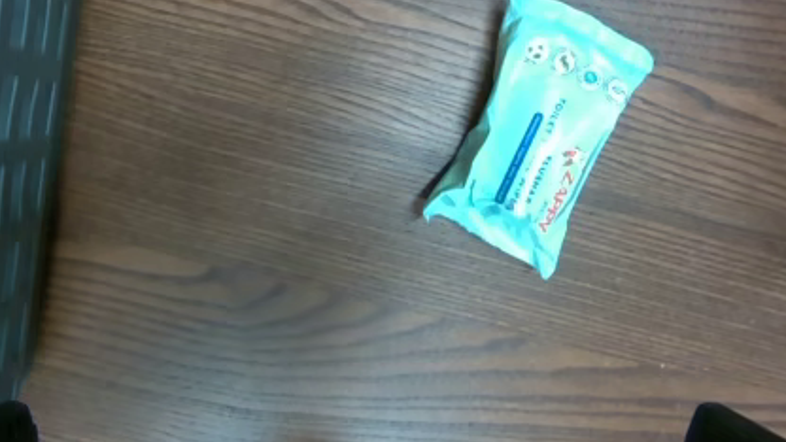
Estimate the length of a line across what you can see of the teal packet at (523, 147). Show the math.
Real size ~ 12.4 cm
Endpoints: (480, 237), (588, 15)
Size in the image = sqrt((588 - 480)**2 + (237 - 15)**2) = 247 px
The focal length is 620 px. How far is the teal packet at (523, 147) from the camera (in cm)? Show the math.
Distance = focal length * real size / size in the image = 620 * 12.4 / 247 = 31.1 cm
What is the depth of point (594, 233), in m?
0.345
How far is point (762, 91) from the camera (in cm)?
33.3
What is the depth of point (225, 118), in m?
0.334
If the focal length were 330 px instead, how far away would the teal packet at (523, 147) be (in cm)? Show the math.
Distance = focal length * real size / size in the image = 330 * 12.4 / 247 = 16.6 cm
